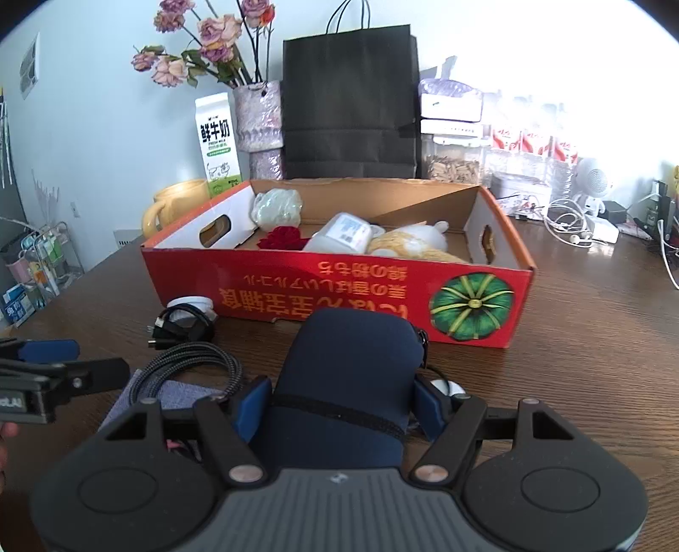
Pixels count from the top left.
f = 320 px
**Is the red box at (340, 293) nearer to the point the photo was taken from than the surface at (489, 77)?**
Yes

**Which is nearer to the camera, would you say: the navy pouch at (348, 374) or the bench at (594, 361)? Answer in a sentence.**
Weighing the navy pouch at (348, 374) against the bench at (594, 361) for camera distance, the nearer is the navy pouch.

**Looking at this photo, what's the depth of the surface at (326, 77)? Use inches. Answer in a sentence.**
The surface at (326, 77) has a depth from the camera of 18.4 inches.

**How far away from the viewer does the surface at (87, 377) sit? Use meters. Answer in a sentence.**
The surface at (87, 377) lies at roughly 0.121 meters from the camera.

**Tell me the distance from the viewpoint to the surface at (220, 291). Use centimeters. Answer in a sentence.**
From the lens, the surface at (220, 291) is about 25.4 centimeters away.

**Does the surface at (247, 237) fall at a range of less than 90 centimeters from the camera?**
Yes

